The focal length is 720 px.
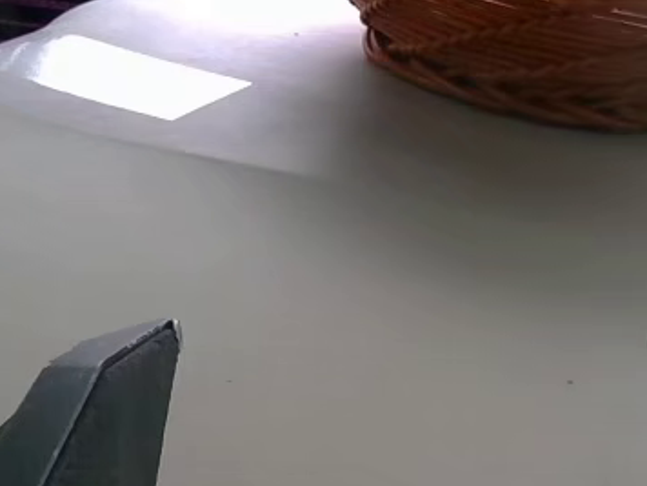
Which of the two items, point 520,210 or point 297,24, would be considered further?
point 297,24

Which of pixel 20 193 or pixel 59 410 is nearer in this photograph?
pixel 59 410

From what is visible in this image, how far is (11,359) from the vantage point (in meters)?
0.160

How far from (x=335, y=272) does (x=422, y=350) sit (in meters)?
0.038

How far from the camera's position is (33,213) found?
215mm

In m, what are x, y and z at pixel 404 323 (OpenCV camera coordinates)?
(0.021, 0.021, 0.184)

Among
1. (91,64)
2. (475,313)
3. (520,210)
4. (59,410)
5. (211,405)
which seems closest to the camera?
(59,410)

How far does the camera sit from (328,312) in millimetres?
185

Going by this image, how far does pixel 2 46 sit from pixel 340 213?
0.194 m

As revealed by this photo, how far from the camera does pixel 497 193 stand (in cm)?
25.5

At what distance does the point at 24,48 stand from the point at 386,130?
16.8cm

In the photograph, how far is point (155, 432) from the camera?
0.094m

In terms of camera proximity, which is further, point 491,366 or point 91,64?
point 91,64

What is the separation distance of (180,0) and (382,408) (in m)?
0.343

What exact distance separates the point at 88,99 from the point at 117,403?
238 millimetres

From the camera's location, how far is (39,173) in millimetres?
237

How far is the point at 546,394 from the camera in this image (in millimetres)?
165

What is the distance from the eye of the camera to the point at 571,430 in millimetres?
155

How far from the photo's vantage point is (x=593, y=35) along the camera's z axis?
0.270 m

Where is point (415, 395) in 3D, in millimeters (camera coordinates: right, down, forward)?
(21, 35, 161)

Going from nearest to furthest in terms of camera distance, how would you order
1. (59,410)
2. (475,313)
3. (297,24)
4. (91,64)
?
(59,410)
(475,313)
(91,64)
(297,24)

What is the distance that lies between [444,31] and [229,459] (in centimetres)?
21.6

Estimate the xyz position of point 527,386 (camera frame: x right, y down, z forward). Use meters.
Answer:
(0.049, 0.035, 0.167)
